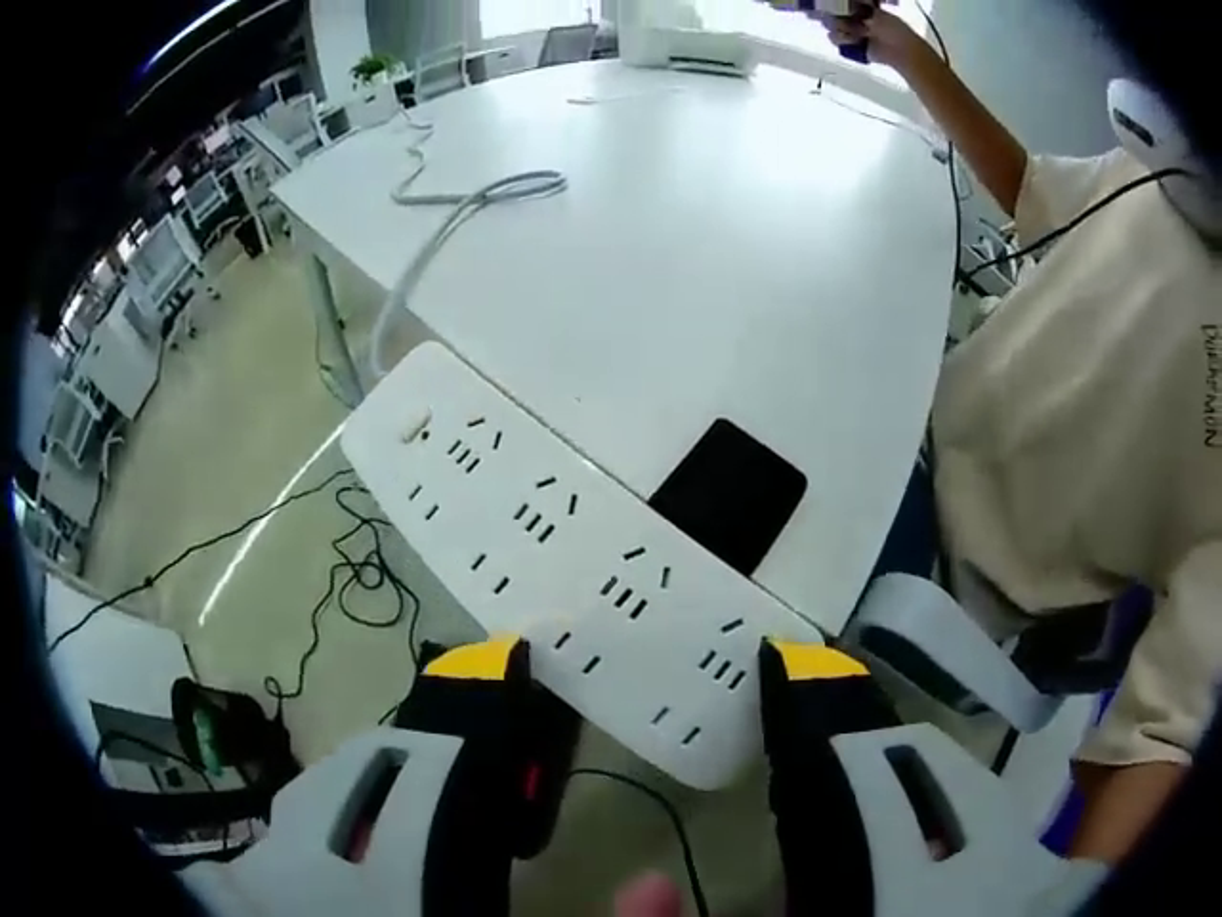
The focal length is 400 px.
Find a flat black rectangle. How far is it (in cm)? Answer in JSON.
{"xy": [726, 493], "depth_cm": 16.1}
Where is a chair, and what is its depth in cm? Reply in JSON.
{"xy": [955, 650], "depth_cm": 21.2}
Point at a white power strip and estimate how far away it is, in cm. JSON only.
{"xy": [554, 545], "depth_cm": 13.7}
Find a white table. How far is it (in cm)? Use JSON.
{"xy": [764, 249], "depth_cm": 24.5}
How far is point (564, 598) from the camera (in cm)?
12.9
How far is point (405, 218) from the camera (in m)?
0.265
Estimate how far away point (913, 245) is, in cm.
28.5
